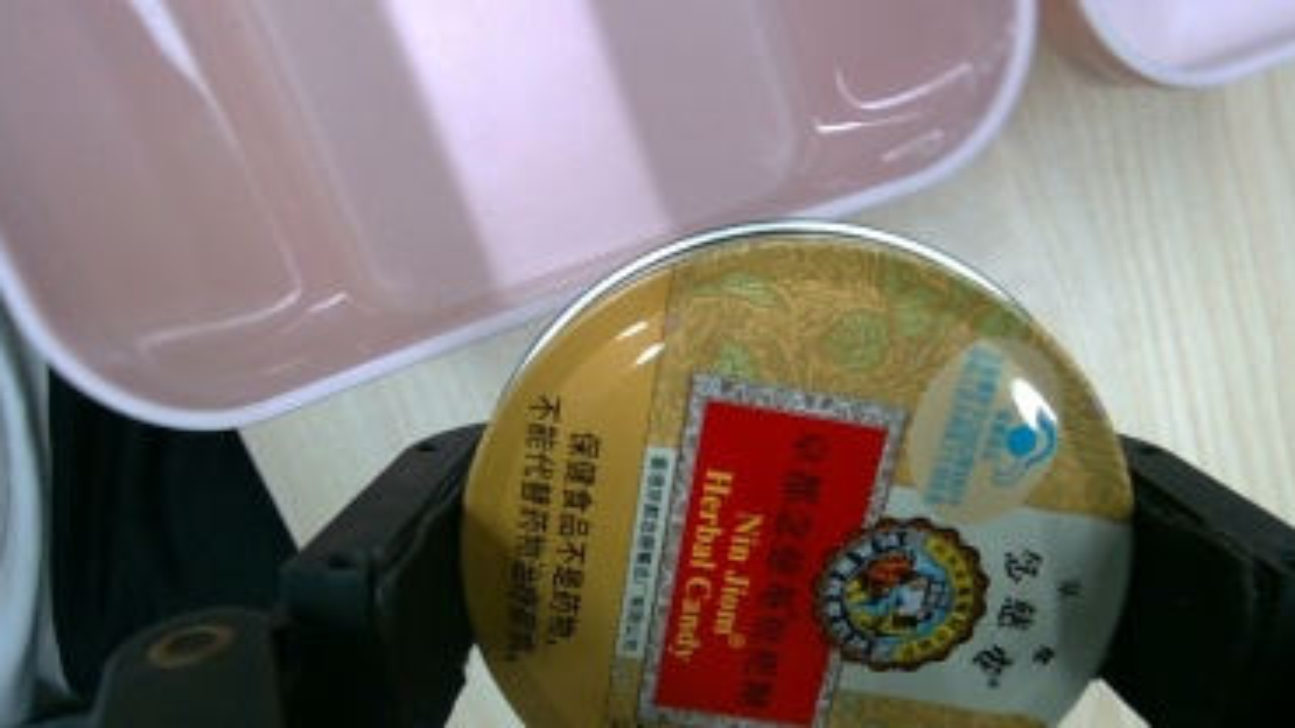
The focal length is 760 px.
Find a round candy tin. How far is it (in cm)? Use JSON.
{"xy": [796, 502], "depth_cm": 6.7}
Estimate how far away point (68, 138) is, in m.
0.217
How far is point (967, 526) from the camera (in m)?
0.068
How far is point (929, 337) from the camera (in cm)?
6.5
